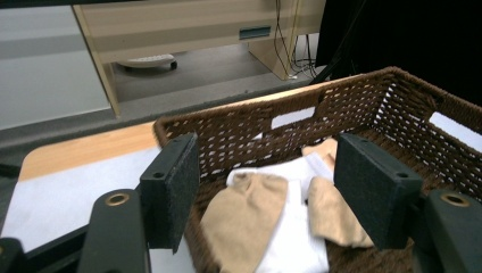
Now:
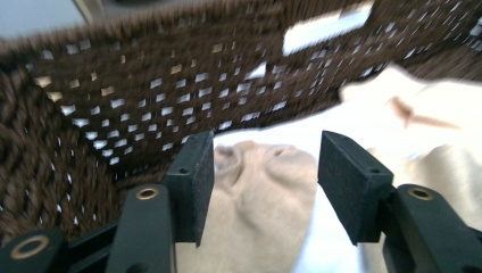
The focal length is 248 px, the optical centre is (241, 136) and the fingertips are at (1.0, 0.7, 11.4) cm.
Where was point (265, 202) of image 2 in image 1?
[262, 197]
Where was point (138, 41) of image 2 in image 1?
[210, 120]
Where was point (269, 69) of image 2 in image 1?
[264, 136]
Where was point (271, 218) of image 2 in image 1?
[265, 204]
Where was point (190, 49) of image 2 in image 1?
[230, 124]
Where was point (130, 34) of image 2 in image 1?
[209, 117]
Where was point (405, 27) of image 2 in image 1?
[333, 118]
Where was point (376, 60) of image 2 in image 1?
[320, 134]
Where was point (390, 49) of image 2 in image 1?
[327, 129]
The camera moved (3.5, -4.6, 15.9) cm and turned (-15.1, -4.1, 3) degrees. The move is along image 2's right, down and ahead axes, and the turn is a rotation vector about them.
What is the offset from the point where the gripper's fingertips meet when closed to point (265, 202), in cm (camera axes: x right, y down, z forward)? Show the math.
Same point in image 1: (262, 197)
Lens distortion: small
With the camera's turn undone = (262, 197) rotated by (15.1, 4.1, -3) degrees = (281, 129)
Disparity in y = 129 − 202 = -73 px
Pixels from centre = 129 − 136 = -7 px
Depth = (focal length × move down − pixels from centre × move ahead) ÷ disparity = (248 × (-4.6) − (-7) × 15.9) ÷ (-73) = (-1140.8 − (-111.3)) ÷ (-73) = -1029.5 ÷ (-73) = 14.1 cm
Right of the camera = (x − centre x) × depth ÷ focal length = (265 − 241) × 14.1 ÷ 248 = 1.4 cm
Down from the camera = (y − centre y) × depth ÷ focal length = (202 − 136) × 14.1 ÷ 248 = 3.8 cm
Offset = (right, down, depth) − fingertips = (1.4, 3.8, 14.1) − (1.0, 0.7, 11.4) = (0.4, 3.1, 2.7) cm
Would the fingertips close on that exact spot? no
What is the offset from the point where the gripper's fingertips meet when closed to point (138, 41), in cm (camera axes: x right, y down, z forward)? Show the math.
Same point in image 1: (210, 120)
Lens distortion: small
With the camera's turn undone = (210, 120) rotated by (15.1, 4.1, -3) degrees = (224, 53)
Disparity in x = 224 − 138 = 86 px
Pixels from centre = 224 − 241 = -17 px
Depth = (focal length × move right − pixels from centre × move ahead) ÷ disparity = (248 × 3.5 − (-17) × 15.9) ÷ 86 = (868 − (-270.3)) ÷ 86 = 1138.3 ÷ 86 = 13.2 cm
Right of the camera = (x − centre x) × depth ÷ focal length = (138 − 241) × 13.2 ÷ 248 = -5.5 cm
Down from the camera = (y − centre y) × depth ÷ focal length = (41 − 136) × 13.2 ÷ 248 = -5.1 cm
Offset = (right, down, depth) − fingertips = (-5.5, -5.1, 13.2) − (1.0, 0.7, 11.4) = (-6.5, -5.8, 1.8) cm
Would the fingertips close on that exact spot? no
